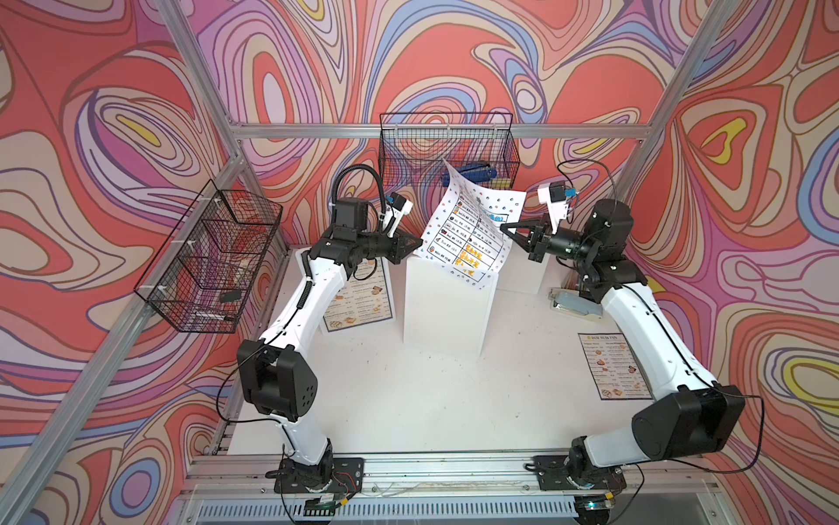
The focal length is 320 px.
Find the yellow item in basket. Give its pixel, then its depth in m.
(499, 182), 0.856 m
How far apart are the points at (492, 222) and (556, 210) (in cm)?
12.8
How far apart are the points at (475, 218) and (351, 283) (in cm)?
38.7
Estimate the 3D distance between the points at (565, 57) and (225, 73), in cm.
85.5
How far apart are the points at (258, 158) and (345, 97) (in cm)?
33.9
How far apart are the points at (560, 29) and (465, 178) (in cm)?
47.3
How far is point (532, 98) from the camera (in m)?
0.875
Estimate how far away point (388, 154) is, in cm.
99.1
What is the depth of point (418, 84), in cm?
84.5
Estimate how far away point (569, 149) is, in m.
0.985
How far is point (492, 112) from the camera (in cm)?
90.1
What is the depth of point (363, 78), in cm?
83.6
